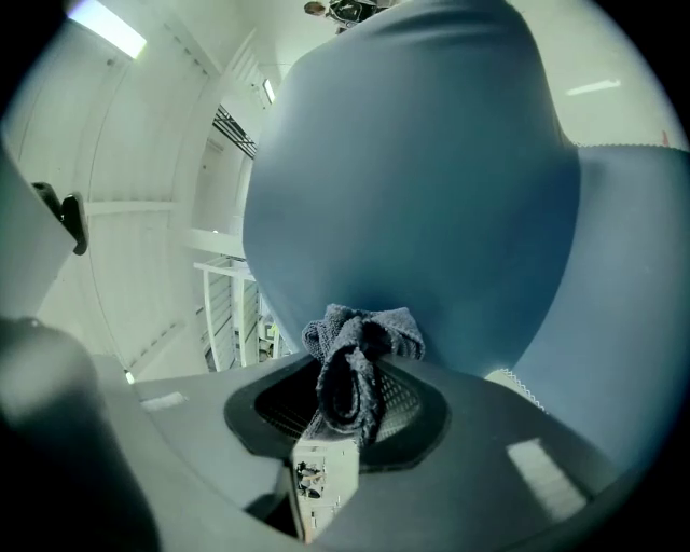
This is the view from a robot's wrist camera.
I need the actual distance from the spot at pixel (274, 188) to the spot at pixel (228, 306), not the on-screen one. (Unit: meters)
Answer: approximately 2.48 m
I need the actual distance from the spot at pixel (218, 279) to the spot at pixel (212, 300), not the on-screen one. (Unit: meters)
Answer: approximately 0.25 m
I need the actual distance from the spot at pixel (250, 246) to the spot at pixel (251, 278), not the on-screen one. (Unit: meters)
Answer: approximately 1.53 m
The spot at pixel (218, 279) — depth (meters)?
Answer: approximately 1.64 m
